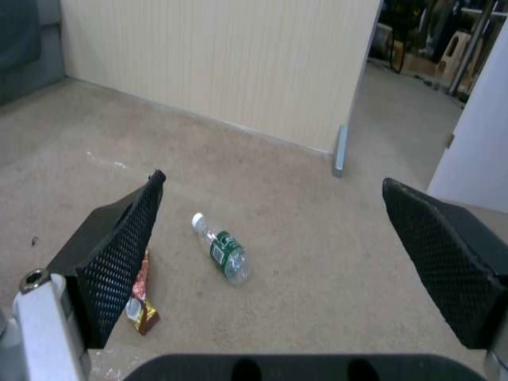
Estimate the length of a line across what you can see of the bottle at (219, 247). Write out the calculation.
True size ~ 6.1 cm
Edges: (209, 254), (234, 238)
Apparent size = sqrt((234 - 209)**2 + (254 - 238)**2) = 30 px
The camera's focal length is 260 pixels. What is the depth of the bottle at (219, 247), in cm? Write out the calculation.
Distance from the camera = focal length * true size / apparent size = 260 * 6.1 / 30 = 52.9 cm
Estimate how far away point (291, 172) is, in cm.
95.8
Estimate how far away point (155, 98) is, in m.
1.137
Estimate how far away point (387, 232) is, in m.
0.812
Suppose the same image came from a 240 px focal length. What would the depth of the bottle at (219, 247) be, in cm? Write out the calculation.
Distance from the camera = focal length * true size / apparent size = 240 * 6.1 / 30 = 48.8 cm
